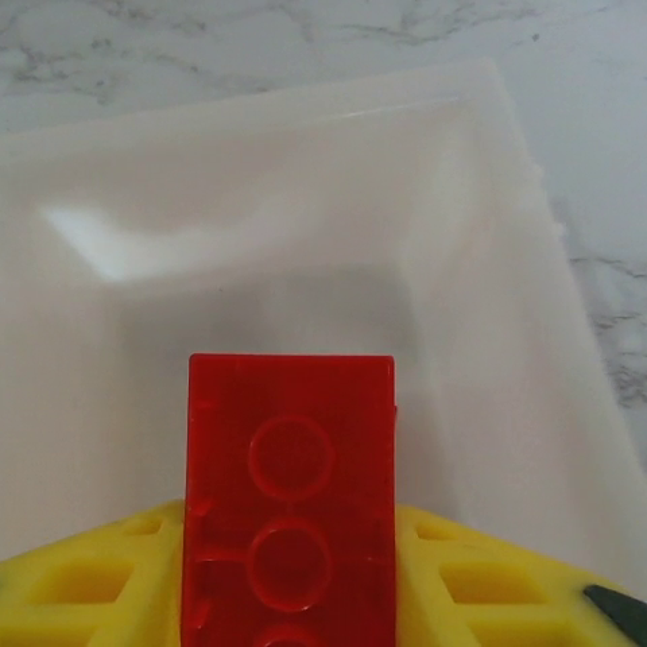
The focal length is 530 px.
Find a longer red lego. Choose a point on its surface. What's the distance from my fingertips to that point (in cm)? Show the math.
Where the fingertips would meet: pixel (288, 532), depth ≈ 9.3 cm
Longer red lego: pixel (290, 560), depth ≈ 7.5 cm
Forward = object depth − fingertip depth = 7.5 − 9.3 = -1.8 cm
Right of the fingertips ≈ 0.0 cm
Down from the fingertips ≈ -0.3 cm
Total distance = √(forward² + right² + down²) = √((-1.8)² + 0.0² + (-0.3)²) = 1.8 cm
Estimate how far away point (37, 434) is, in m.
0.11
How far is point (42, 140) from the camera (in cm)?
11.4
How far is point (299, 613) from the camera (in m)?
0.07
